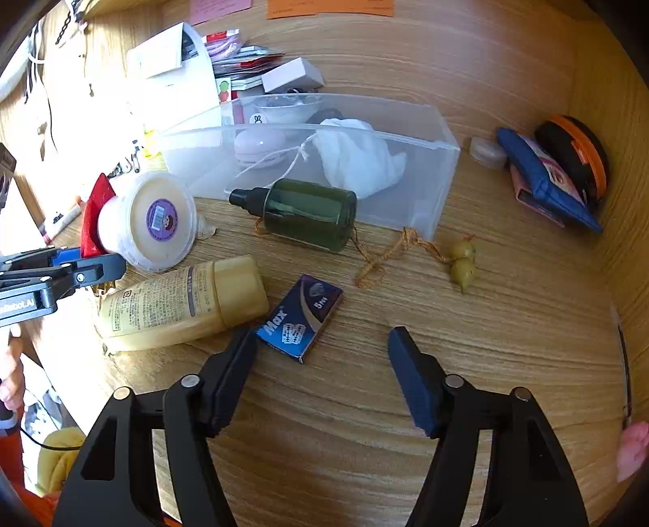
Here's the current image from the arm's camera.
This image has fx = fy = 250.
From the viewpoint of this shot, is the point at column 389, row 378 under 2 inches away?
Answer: no
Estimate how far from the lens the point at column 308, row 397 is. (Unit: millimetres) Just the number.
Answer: 103
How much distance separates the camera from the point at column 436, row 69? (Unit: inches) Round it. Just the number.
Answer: 10
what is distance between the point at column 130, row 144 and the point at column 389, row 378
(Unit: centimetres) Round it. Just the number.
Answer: 56
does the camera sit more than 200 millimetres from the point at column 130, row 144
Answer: yes
